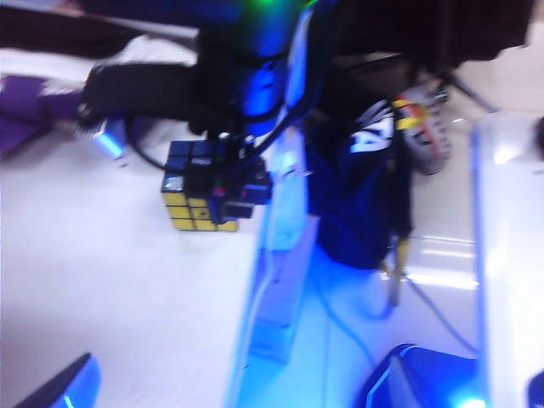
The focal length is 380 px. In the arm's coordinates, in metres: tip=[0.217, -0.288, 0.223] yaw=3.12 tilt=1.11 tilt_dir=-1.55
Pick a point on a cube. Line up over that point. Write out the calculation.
Cube: at (178, 200)
Going straight down, the gripper lands: below the image
Offset right in the image ≈ -0.087 m
Offset up in the image ≈ 0.155 m
Image right, in the arm's axes = (cos(yaw), sin(yaw)) = (cos(3.12), sin(3.12)) = (-1.000, 0.022)
Image up, in the arm's axes = (-sin(yaw), cos(yaw)) = (-0.022, -1.000)
Move = offset right × image right + offset up × image up = -0.087 × (-1.000, 0.022) + 0.155 × (-0.022, -1.000) = (0.084, -0.157) m
Target = tip + move = (0.217, -0.288) + (0.084, -0.157) = (0.301, -0.445) m
Length of the move = √(0.084² + (-0.157)²) = 0.178 m
Already lined up (within 0.02 m)? 0.178 ≥ 0.02, so no
